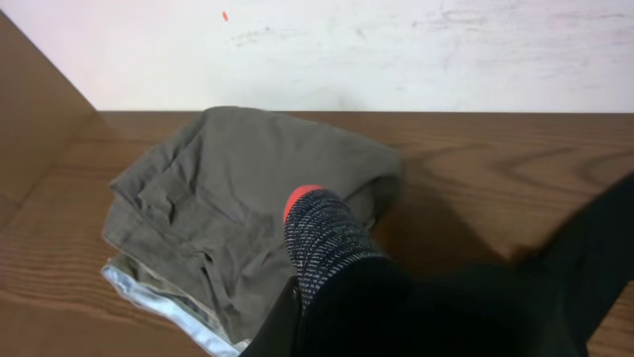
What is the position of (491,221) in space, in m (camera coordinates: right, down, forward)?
(0.203, 0.050, 0.377)

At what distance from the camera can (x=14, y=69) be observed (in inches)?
19.23

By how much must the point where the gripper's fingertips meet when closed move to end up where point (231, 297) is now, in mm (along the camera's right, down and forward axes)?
(-73, 65, 173)

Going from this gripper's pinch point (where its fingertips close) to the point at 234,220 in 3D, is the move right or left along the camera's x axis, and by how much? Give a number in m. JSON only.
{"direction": "left", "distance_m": 0.095}

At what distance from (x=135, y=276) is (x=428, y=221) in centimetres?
34.1

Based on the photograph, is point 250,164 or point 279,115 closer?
point 250,164

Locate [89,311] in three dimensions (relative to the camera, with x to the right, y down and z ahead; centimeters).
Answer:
(-27.9, 16.1, 38.5)

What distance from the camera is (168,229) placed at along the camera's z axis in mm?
351

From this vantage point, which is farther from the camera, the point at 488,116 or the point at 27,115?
the point at 27,115

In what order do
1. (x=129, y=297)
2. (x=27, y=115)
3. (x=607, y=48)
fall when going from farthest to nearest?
(x=27, y=115) → (x=607, y=48) → (x=129, y=297)

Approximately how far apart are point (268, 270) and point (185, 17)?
35.8cm

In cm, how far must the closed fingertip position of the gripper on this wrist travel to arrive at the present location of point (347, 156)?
25.8

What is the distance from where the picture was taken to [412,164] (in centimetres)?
44.3

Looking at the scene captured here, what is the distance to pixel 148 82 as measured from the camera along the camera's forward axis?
54.2 centimetres

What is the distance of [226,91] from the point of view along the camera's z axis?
529 millimetres

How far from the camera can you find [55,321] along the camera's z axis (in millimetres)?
384

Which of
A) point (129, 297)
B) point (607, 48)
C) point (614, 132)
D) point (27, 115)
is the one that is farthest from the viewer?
point (27, 115)

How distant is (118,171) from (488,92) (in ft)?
1.906

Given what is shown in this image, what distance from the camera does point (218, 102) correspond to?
554 millimetres

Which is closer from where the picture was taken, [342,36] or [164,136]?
[342,36]

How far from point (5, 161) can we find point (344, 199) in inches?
21.04

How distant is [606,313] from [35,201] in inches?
30.03

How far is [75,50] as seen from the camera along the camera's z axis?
0.508 m

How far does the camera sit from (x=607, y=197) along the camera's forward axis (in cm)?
36.8

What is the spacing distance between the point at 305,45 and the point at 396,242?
28.5cm

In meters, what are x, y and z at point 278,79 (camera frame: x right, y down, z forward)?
(-0.063, -0.152, 0.492)

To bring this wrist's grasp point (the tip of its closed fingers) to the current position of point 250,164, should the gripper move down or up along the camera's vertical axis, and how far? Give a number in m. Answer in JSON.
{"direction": "up", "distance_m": 0.052}
